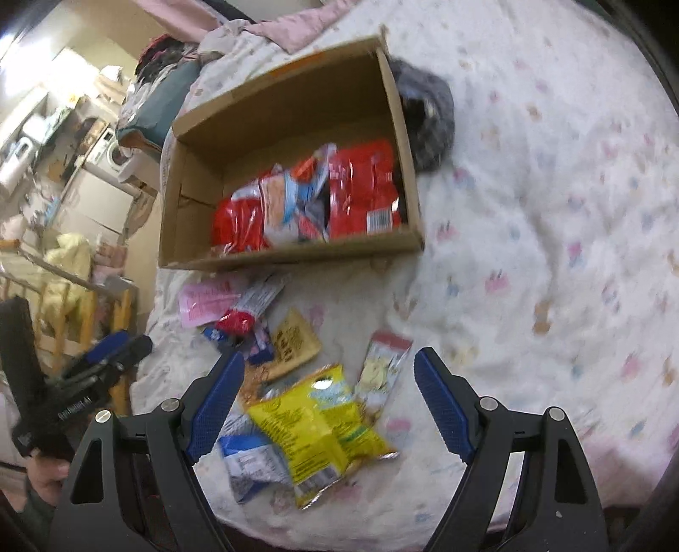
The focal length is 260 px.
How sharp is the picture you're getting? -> It's somewhat soft and grainy, so the small print on the packets is hard to read.
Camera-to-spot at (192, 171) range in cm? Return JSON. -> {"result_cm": 30.3}
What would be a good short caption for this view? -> Gripper above scattered snack-style packets and a box
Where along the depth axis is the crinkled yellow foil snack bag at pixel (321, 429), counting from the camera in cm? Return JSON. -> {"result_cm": 16.2}
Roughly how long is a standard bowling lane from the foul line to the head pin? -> About 18 metres (60 feet)
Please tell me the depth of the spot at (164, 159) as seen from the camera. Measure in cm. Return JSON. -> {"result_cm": 46.6}
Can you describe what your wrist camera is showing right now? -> I'm looking down at a bed or similar soft surface covered with a pale patterned cloth, where an open box holds red and other colourful packets. More packets lie loose in front of it, including shiny yellow ones. Black gripper fingers with blue pads reach in from the bottom, and a cluttered room is visible on the left.
